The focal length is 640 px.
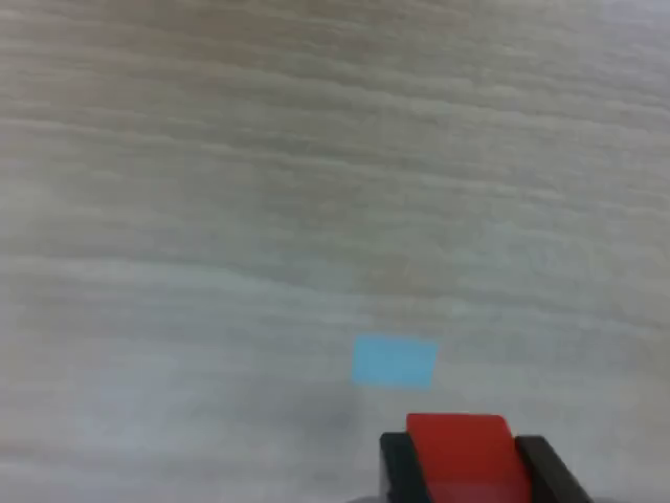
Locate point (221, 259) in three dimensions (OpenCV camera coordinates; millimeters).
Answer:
(-34, 2, 194)

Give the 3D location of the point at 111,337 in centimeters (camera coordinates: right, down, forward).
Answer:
(-7.1, 2.7, 20.5)

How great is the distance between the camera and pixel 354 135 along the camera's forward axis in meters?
0.179

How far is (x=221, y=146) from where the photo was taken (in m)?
0.179

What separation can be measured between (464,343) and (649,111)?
0.087 m

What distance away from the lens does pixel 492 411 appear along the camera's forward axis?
22.1cm

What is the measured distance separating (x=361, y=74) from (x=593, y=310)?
0.346ft

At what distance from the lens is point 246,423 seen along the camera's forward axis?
0.221m

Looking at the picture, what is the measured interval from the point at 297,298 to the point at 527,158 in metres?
0.080

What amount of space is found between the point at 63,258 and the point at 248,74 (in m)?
0.079

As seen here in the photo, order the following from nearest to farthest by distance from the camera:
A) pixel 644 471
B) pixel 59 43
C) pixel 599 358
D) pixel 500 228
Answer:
pixel 59 43 → pixel 500 228 → pixel 599 358 → pixel 644 471

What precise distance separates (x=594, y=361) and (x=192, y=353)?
0.132m

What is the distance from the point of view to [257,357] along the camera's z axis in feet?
0.688

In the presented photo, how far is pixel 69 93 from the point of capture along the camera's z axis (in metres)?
0.172

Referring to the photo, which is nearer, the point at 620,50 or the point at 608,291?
the point at 620,50

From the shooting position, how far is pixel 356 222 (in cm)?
19.0

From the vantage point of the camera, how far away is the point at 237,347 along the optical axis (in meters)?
0.208

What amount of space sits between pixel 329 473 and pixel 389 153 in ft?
0.391

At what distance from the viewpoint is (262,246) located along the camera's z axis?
0.632ft

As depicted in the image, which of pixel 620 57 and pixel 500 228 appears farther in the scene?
pixel 500 228

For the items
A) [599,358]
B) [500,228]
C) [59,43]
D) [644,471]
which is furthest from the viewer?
[644,471]

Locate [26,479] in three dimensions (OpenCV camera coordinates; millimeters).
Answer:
(-108, 79, 227)
